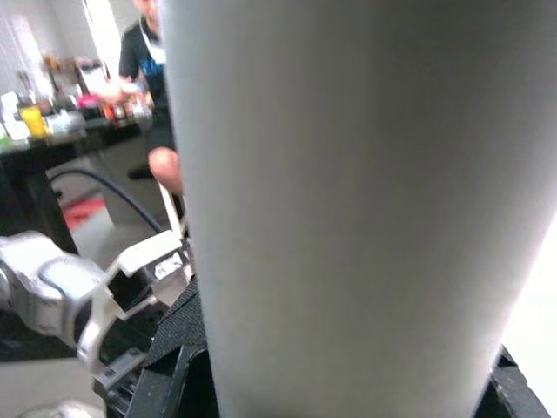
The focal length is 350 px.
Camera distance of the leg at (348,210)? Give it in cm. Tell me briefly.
Close to 4.5cm.
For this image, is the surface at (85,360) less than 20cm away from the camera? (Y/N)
N
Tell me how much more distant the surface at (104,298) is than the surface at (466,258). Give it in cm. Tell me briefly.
Roughly 18.9cm.
